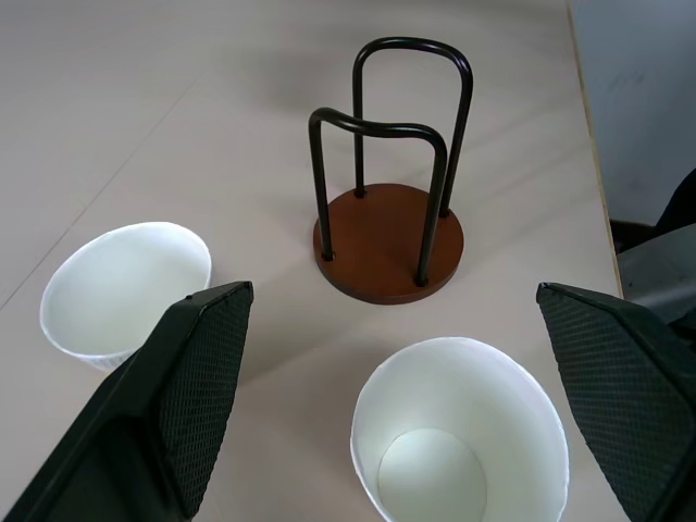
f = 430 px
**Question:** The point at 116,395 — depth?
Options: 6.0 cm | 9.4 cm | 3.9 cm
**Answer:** 6.0 cm

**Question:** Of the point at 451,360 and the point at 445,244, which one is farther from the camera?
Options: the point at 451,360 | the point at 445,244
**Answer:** the point at 445,244

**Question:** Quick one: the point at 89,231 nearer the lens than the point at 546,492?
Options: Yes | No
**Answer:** No

